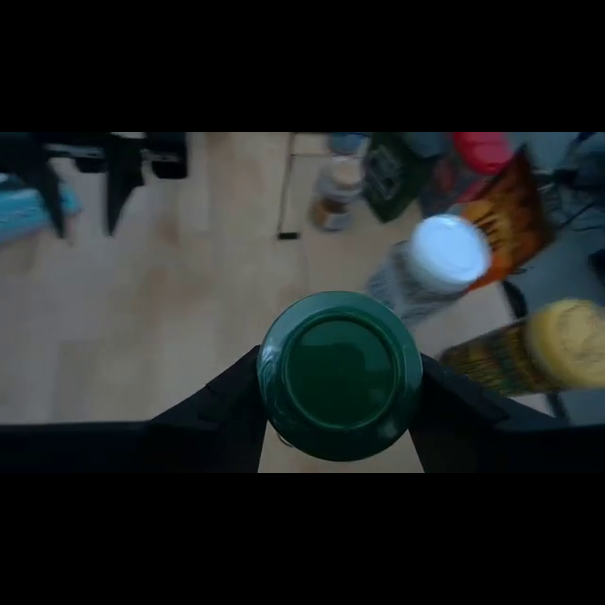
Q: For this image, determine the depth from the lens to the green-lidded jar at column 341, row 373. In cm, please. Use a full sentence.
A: The camera is separated from the green-lidded jar at column 341, row 373 by 8.0 cm.
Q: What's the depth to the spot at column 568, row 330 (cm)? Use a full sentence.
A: The distance from the camera to the spot at column 568, row 330 comes out to 16.7 cm.
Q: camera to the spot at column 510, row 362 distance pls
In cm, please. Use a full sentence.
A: From where the picture was taken, the spot at column 510, row 362 is about 18.6 cm away.
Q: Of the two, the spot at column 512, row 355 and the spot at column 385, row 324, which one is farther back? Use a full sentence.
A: Of the spot at column 512, row 355 and the spot at column 385, row 324, the one with the larger depth is the spot at column 512, row 355.
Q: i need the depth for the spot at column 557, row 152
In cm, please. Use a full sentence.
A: Relative to the camera, the spot at column 557, row 152 sits at a depth of 195.7 cm.
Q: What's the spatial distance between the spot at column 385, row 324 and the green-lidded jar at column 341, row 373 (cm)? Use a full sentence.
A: The Euclidean distance from the spot at column 385, row 324 to the green-lidded jar at column 341, row 373 measures 1.8 cm.
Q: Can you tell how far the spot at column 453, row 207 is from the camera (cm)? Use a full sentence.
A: The z-distance from the camera to the spot at column 453, row 207 is 28.8 cm.
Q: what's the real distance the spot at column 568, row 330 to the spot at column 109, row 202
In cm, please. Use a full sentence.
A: distance from the spot at column 568, row 330 to the spot at column 109, row 202 is roughly 35.2 cm
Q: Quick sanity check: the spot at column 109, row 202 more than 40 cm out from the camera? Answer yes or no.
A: no
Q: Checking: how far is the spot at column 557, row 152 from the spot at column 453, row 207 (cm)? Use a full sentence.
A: Going straight from the spot at column 557, row 152 to the spot at column 453, row 207 covers 240.0 cm.
